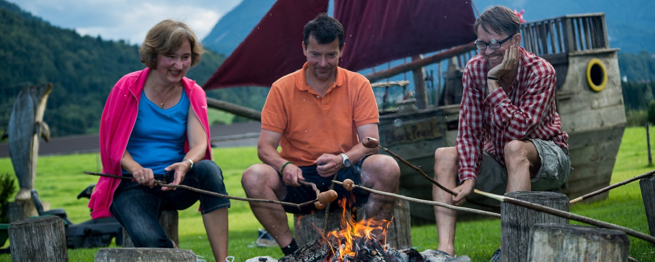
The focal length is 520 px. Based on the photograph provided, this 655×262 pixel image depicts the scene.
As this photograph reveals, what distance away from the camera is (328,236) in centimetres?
258

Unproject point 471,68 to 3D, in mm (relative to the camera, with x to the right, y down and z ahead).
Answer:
(857, -371, 3068)

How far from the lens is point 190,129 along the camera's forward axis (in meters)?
3.21

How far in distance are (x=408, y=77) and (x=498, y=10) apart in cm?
575

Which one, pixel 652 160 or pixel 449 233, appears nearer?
pixel 449 233

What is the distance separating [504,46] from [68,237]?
539cm

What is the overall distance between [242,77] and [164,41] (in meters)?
5.64

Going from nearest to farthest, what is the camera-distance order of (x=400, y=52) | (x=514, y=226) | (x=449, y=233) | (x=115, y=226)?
(x=514, y=226) < (x=449, y=233) < (x=115, y=226) < (x=400, y=52)

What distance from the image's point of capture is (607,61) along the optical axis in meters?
7.26

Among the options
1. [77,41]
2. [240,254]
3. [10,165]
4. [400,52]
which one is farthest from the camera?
[77,41]

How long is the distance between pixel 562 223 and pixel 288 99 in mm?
1728

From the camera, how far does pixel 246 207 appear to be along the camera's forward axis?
470 inches

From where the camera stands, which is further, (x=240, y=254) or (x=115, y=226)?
(x=115, y=226)

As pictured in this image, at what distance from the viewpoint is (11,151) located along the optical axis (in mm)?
8460

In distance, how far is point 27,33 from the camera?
44674 millimetres

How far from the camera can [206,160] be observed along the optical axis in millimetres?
3083

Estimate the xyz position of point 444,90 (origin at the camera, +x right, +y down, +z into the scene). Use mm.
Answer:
(1908, -662, 8398)

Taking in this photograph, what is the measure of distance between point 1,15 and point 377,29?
48156 mm

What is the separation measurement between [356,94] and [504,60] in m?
0.88

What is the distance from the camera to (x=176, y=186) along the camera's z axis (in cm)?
279

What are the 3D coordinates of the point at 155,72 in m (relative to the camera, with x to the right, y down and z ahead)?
(-1.07, -0.36, 3.21)

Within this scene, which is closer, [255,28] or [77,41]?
[255,28]

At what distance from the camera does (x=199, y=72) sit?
147 ft
